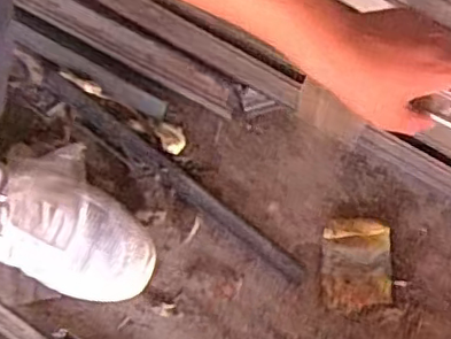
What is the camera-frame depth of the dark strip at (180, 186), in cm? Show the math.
Edges: (44, 77), (301, 277)
Real span parallel to the image plane ≈ 34.3 cm
Span in pixels = √((301 − 44)² + (277 − 77)²) = 326 px
Focal length ≈ 690 px
Distance = focal length × real span ÷ span in pixels = 690 × 34.3 ÷ 326 = 72.6 cm
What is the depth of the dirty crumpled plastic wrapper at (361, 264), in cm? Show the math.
Edges: (356, 217), (356, 311)
Real span parallel to the image plane ≈ 9.5 cm
Span in pixels = 311 − 217 = 94 px
Distance = focal length × real span ÷ span in pixels = 690 × 9.5 ÷ 94 = 69.7 cm
